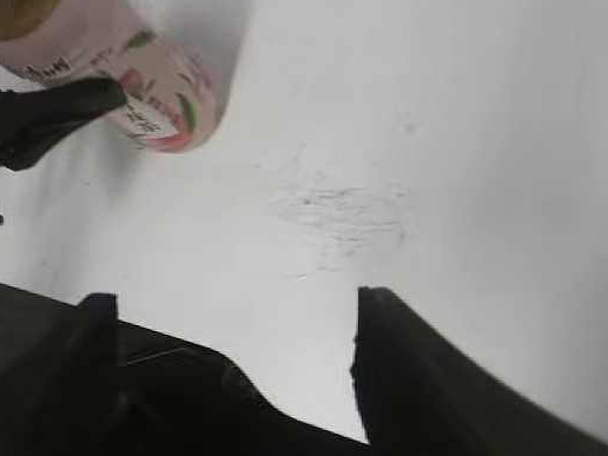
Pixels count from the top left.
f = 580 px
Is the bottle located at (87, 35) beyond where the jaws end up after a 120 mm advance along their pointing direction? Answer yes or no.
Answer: yes
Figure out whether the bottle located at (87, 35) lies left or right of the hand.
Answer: Left, I think.
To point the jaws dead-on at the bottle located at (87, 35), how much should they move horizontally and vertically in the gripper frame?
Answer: Go 60 mm left and 39 mm up.
